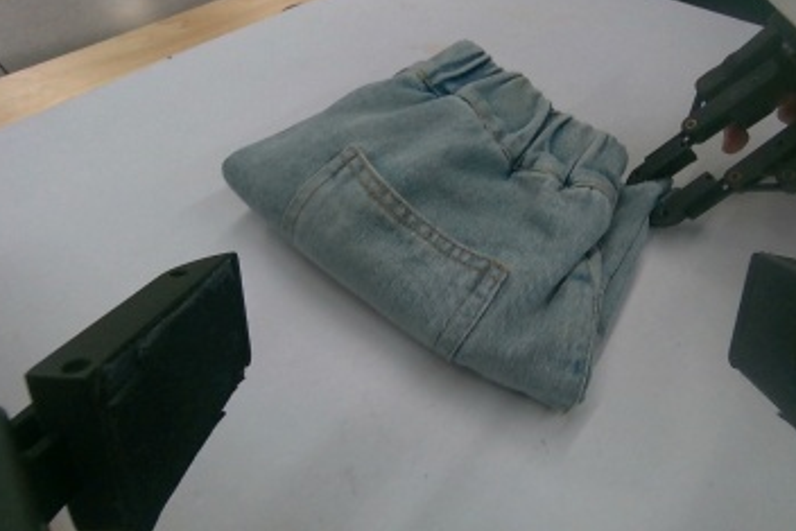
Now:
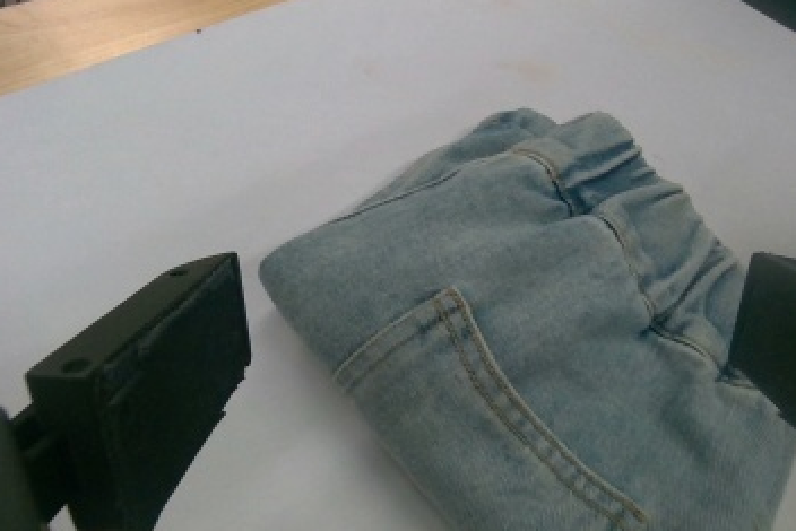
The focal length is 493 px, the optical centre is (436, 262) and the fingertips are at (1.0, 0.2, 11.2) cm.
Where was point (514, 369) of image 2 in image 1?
[399, 187]
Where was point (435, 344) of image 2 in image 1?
[342, 179]
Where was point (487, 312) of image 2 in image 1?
[378, 159]
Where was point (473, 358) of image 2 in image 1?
[366, 178]
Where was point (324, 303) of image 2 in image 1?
[267, 175]
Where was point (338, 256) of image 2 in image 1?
[274, 146]
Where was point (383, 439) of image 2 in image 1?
[319, 259]
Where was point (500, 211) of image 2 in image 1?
[386, 103]
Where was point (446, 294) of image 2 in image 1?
[347, 149]
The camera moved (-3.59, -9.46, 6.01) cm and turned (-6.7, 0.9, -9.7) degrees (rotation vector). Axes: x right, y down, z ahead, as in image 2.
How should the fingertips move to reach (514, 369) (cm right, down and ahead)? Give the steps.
Match in image 1: (399, 187)
Lens distortion: small
Without the rotation = (399, 187) rotated by (6.7, -0.9, 9.7) degrees = (409, 121)
Disparity in y = 121 - 369 = -248 px
Pixels from centre = 121 - 262 = -141 px
Depth = (focal length × move down - pixels from centre × move ahead) / disparity = (493 × (-9.46) - (-141) × 6.01) / (-248) = (-4663.78 - (-847.41)) / (-248) = -3816.37 / (-248) = 15.4 cm
Right of the camera = (x - centre x) × depth / focal length = (514 - 436) × 15.4 / 493 = 2.4 cm
Down from the camera = (y - centre y) × depth / focal length = (369 - 262) × 15.4 / 493 = 3.3 cm
From the fingertips = (right, down, depth) - fingertips = (2.4, 3.3, 15.4) - (1.0, 0.2, 11.2) = (1.4, 3.1, 4.2) cm
Between the fingers? no
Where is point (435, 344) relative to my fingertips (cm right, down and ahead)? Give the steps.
Match in image 1: (342, 179)
Lens distortion: small
Without the rotation = (342, 179) rotated by (6.7, -0.9, 9.7) degrees = (352, 102)
Disparity in y = 102 - 344 = -242 px
Pixels from centre = 102 - 262 = -160 px
Depth = (focal length × move down - pixels from centre × move ahead) / disparity = (493 × (-9.46) - (-160) × 6.01) / (-242) = (-4663.78 - (-961.6)) / (-242) = -3702.18 / (-242) = 15.3 cm
Right of the camera = (x - centre x) × depth / focal length = (435 - 436) × 15.3 / 493 = 0.0 cm
Down from the camera = (y - centre y) × depth / focal length = (344 - 262) × 15.3 / 493 = 2.5 cm
From the fingertips = (right, down, depth) - fingertips = (0.0, 2.5, 15.3) - (1.0, 0.2, 11.2) = (-1.0, 2.3, 4.1) cm
Between the fingers? no
